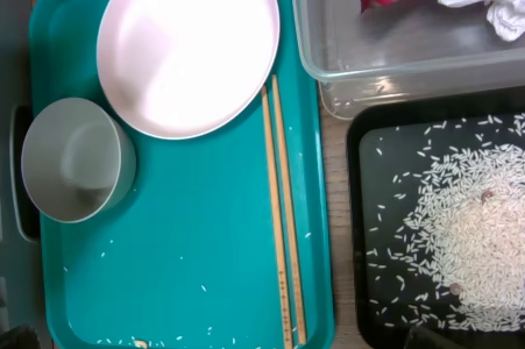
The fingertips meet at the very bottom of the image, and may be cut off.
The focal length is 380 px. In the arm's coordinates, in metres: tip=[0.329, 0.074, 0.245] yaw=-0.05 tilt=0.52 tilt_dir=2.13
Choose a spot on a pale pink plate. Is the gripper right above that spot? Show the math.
Pale pink plate: pixel (185, 50)
Where the gripper would land: (308, 246)
Error right in the picture ≈ -0.118 m
Error up in the picture ≈ 0.185 m
Picture right, in the arm's axes = (cos(yaw), sin(yaw)) = (cos(-0.05), sin(-0.05)) = (0.999, -0.050)
Picture up, in the arm's axes = (-sin(yaw), cos(yaw)) = (0.050, 0.999)
Move = error right × picture right + error up × picture up = -0.118 × (0.999, -0.050) + 0.185 × (0.050, 0.999) = (-0.109, 0.191) m
Target = tip + move = (0.329, 0.074) + (-0.109, 0.191) = (0.220, 0.265) m
Length of the move = √((-0.109)² + 0.191²) = 0.220 m
Lined up (within 0.02 m)? 0.220 ≥ 0.02, so no
